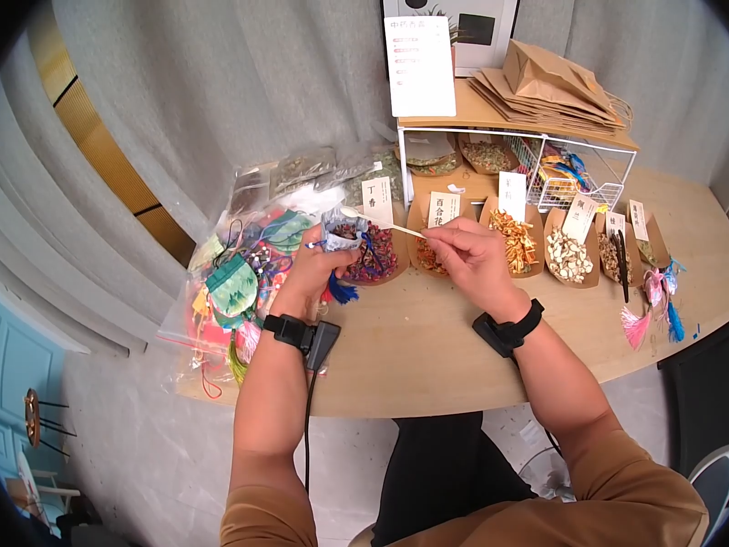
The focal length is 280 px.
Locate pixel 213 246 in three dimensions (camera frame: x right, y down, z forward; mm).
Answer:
(-298, -53, 492)

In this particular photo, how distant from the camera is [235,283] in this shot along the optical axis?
1.335ft

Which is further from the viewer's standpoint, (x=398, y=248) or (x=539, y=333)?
(x=398, y=248)

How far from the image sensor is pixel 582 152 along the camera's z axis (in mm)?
482

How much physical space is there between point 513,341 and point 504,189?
0.994ft

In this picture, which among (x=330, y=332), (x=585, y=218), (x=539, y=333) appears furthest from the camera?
(x=585, y=218)

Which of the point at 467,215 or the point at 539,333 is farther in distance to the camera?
the point at 467,215

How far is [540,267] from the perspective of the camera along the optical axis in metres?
0.39

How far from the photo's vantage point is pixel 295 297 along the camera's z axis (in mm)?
349

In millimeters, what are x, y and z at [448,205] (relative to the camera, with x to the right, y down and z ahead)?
(152, -124, 481)

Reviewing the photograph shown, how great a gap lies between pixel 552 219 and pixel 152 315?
116.2 cm

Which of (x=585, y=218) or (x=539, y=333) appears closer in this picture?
(x=539, y=333)

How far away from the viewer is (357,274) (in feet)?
1.43

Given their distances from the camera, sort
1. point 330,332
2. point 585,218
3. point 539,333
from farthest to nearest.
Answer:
point 585,218
point 330,332
point 539,333

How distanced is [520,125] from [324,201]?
0.39m

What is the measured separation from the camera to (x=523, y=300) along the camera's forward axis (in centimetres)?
30.1

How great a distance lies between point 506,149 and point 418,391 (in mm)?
536

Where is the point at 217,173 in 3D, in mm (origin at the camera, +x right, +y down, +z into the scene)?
(-355, -238, 572)

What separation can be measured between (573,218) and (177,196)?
0.80 meters

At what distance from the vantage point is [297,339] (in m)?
0.35

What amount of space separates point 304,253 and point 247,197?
0.30 meters

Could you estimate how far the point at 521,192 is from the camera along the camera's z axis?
0.45 meters

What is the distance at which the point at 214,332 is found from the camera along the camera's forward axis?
0.42 meters
